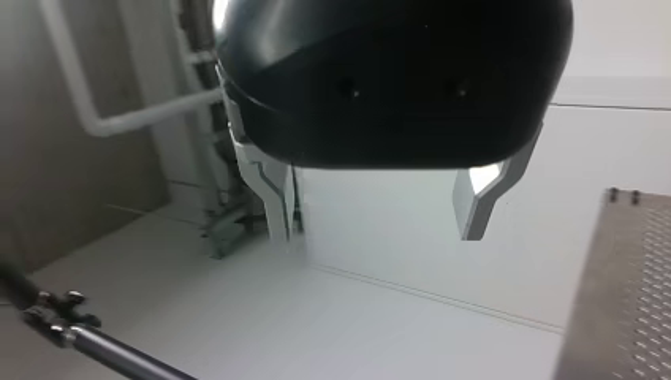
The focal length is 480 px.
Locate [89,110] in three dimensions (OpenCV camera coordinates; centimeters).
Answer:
(-76.0, -28.7, 145.8)

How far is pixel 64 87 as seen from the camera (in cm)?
219.0

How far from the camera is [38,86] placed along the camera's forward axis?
6.906 ft

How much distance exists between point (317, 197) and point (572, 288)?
0.884 metres

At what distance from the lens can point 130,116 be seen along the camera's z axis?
1.595 m

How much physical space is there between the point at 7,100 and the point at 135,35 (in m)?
0.592

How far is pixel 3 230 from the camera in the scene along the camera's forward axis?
2.076 meters

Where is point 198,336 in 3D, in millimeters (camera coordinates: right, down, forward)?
(-476, 439, 1612)

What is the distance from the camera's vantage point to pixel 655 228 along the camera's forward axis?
65.1 cm

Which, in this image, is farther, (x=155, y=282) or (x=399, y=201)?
(x=155, y=282)

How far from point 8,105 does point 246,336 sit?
1.447 meters

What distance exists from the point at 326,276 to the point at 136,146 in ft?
4.393

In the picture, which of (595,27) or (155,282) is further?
(155,282)

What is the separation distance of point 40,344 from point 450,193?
60.05 inches

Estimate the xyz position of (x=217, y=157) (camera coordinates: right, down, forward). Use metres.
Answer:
(-0.530, -0.204, 2.065)

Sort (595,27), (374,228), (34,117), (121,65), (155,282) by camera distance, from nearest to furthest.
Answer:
1. (595,27)
2. (374,228)
3. (155,282)
4. (34,117)
5. (121,65)

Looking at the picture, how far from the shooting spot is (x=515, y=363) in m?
1.375

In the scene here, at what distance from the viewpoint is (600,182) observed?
1.223 metres

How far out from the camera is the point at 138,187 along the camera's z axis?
256.7 centimetres

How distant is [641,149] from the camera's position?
1.144 m

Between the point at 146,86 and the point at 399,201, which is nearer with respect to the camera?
the point at 399,201

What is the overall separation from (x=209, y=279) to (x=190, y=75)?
81.5 centimetres

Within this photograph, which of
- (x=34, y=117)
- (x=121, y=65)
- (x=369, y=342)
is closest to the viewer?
(x=369, y=342)
